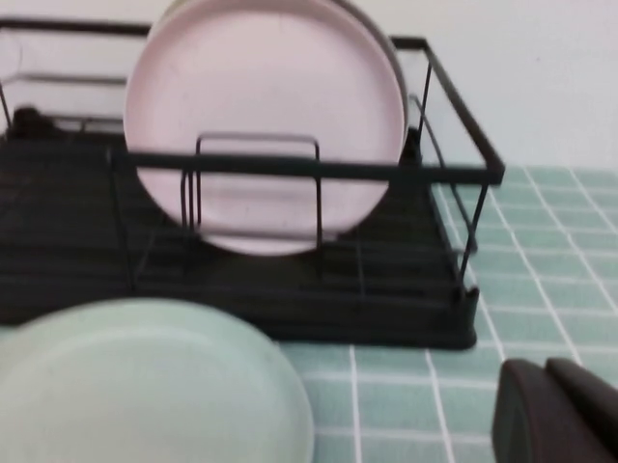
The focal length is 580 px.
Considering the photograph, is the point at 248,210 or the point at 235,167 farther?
the point at 248,210

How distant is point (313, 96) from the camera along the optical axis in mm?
384

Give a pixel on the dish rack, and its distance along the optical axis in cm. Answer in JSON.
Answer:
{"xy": [290, 167], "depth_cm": 29.1}

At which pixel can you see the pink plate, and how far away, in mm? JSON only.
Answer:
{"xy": [266, 107], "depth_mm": 389}

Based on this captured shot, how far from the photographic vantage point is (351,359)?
0.36 m

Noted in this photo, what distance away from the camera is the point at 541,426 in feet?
0.28

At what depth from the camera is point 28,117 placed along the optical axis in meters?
0.54

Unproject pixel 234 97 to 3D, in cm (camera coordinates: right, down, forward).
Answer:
(-4.4, -9.3, 38.7)

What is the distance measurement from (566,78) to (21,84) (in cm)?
48.6

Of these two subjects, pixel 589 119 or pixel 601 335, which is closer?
pixel 601 335

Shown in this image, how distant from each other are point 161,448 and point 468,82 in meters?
0.39

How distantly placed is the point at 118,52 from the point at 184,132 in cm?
17.4

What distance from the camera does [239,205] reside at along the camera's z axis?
400 millimetres

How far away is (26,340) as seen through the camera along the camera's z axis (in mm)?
356

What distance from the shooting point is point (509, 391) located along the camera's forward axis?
0.346 ft

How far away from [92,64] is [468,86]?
13.13 inches

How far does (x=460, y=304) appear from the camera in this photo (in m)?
0.38

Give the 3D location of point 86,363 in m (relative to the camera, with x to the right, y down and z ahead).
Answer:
(-0.129, 0.075, 0.352)

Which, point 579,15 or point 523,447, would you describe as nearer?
point 523,447
